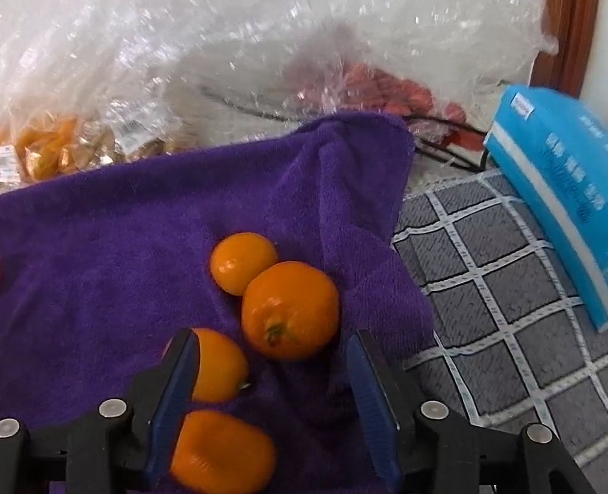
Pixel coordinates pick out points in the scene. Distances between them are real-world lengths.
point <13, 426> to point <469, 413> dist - 160 mm
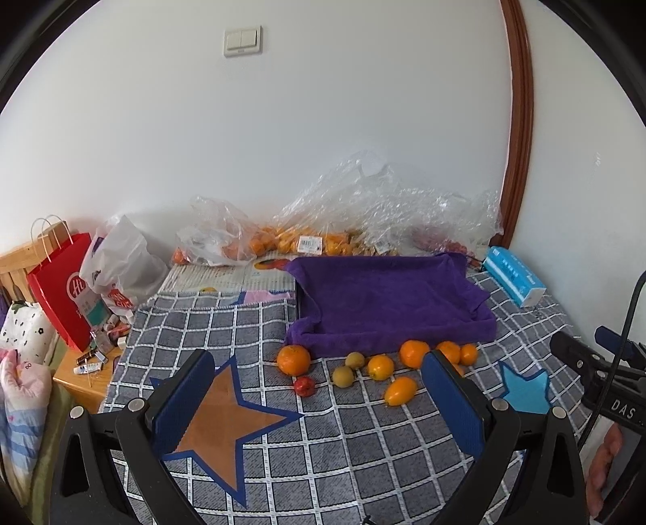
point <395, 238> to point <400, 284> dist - 116 mm
